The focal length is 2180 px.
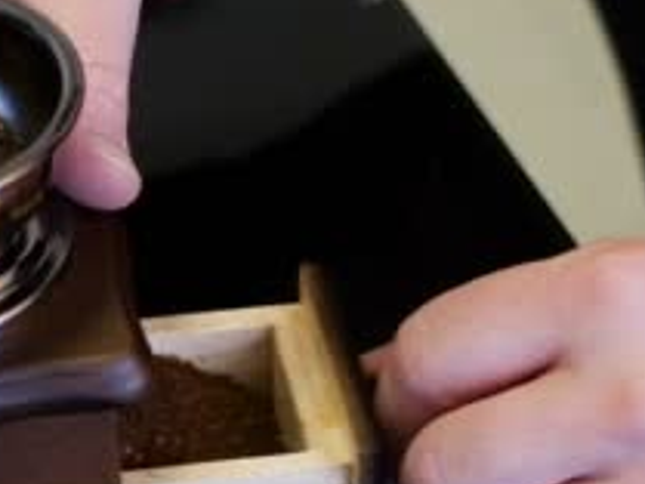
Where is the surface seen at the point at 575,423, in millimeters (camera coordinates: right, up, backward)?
(88, -64, -772)

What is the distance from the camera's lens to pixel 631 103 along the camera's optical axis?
1409 mm

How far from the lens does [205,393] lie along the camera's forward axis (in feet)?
2.66

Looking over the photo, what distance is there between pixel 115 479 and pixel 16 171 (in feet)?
0.44

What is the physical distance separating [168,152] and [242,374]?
0.22m

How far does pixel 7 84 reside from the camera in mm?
714

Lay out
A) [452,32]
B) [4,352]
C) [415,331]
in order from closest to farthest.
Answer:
[4,352] → [415,331] → [452,32]

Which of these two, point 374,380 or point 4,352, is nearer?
point 4,352

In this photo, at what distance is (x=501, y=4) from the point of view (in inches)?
63.6

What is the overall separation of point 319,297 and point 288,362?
28mm

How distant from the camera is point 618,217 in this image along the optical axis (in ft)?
4.64

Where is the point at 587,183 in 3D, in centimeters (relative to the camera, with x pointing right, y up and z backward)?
(17, 4, -144)

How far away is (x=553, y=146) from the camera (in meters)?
1.45

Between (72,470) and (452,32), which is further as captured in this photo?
(452,32)

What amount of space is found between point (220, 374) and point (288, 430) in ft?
0.13

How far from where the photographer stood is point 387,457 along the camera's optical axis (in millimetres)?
804

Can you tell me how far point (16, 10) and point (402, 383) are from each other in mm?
207

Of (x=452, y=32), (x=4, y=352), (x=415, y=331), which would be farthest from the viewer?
(x=452, y=32)

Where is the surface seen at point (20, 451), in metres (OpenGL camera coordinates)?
(-0.10, -0.07, -0.69)

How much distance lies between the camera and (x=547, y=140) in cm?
145

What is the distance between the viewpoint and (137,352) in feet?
2.21

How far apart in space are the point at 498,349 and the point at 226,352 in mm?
103

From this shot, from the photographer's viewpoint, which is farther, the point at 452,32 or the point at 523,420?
the point at 452,32
